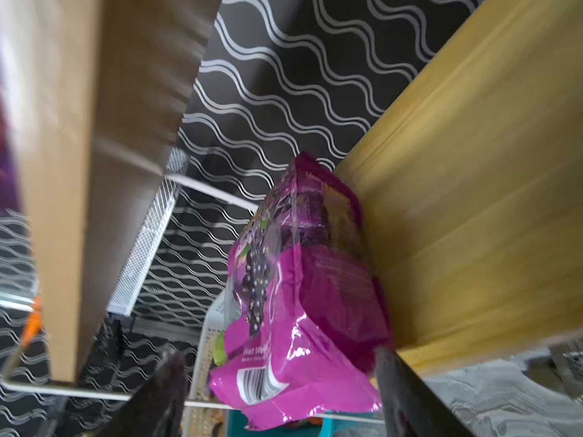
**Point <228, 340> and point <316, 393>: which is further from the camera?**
Point <228, 340>, I'd say.

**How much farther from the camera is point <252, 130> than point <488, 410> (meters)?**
Depth difference is 0.161 m.

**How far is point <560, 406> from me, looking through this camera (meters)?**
Somewhere near 0.211 m.

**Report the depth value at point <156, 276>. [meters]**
About 0.725 m from the camera.

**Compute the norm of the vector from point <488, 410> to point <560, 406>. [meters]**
~0.052 m

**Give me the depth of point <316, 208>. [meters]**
0.184 m from the camera.

